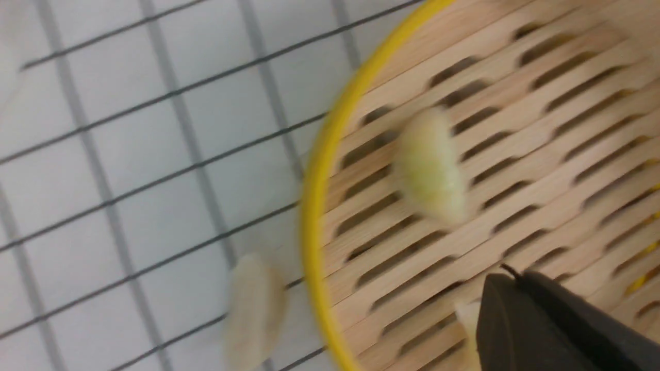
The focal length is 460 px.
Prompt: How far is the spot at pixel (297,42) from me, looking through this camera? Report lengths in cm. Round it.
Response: Somewhere near 25cm.

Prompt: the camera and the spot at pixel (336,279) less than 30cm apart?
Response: yes

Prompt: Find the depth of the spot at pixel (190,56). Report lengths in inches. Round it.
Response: Roughly 10in.

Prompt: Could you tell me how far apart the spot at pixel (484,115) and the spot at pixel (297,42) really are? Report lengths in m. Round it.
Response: About 0.11m, straight-line.

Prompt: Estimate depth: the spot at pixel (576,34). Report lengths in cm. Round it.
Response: Its depth is about 24cm.

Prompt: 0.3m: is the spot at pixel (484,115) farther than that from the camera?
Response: no

